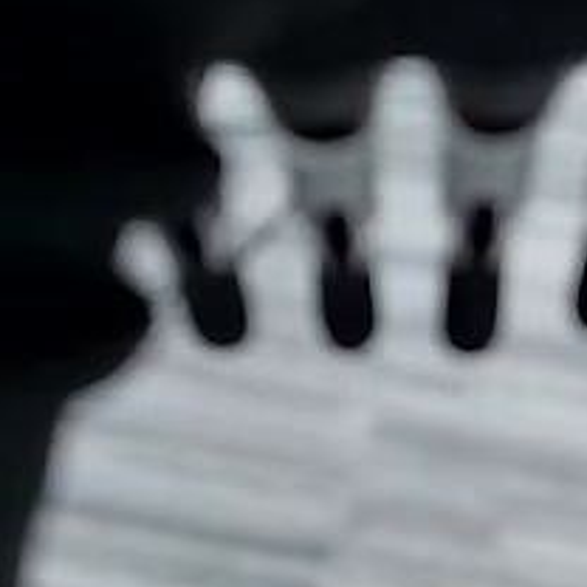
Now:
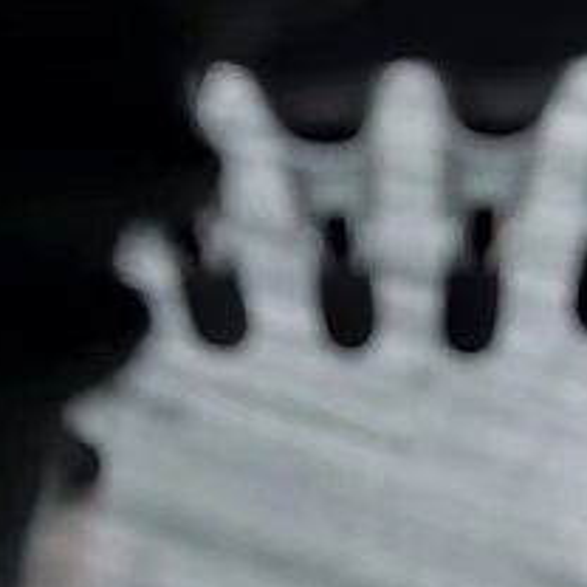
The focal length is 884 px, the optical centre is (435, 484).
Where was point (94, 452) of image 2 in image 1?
out of view
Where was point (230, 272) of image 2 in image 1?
on the gripper
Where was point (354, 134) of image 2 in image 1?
on the gripper
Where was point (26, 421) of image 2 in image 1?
on the gripper
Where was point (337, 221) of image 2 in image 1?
on the gripper
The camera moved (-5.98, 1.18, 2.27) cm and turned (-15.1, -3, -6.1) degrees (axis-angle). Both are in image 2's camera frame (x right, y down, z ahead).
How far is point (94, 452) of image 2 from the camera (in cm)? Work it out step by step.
Match in image 1: out of view, so can't triangulate
Depth by eye ≈ 56.9 cm
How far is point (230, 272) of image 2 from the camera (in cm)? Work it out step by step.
Match in image 1: it moves with the camera, so can't triangulate
Depth by eye ≈ 14.6 cm
